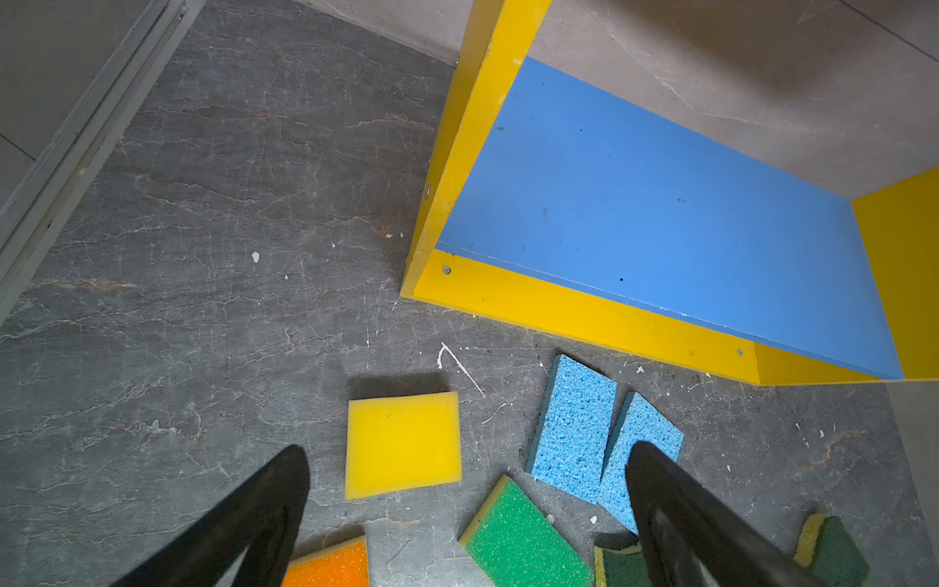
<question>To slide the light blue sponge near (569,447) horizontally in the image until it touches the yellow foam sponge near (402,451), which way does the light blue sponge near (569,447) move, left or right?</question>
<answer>Left</answer>
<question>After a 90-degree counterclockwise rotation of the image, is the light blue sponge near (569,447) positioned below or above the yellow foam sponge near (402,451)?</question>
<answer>Above</answer>
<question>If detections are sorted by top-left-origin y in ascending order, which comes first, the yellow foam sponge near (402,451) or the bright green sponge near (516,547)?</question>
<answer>The yellow foam sponge</answer>
